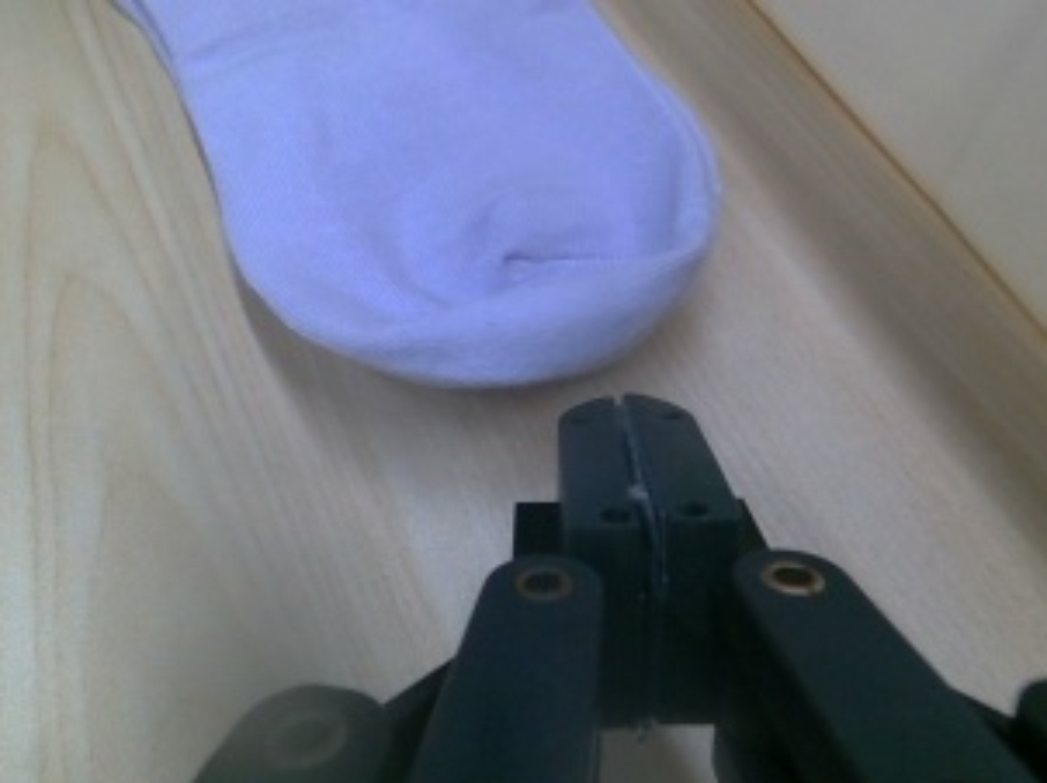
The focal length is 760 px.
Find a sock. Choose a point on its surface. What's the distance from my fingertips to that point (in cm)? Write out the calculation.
Where the fingertips would meet: pixel (613, 459), depth ≈ 11.2 cm
Sock: pixel (445, 192), depth ≈ 13.3 cm
Ahead = object depth − fingertip depth = 13.3 − 11.2 = 2.1 cm
Right of the fingertips ≈ -2.8 cm
Down from the fingertips ≈ -4.6 cm
Distance = √(ahead² + right² + down²) = √(2.1² + (-2.8)² + (-4.6)²) = 5.8 cm
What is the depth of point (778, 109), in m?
0.15
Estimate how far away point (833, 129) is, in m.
0.15
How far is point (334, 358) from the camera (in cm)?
12.8
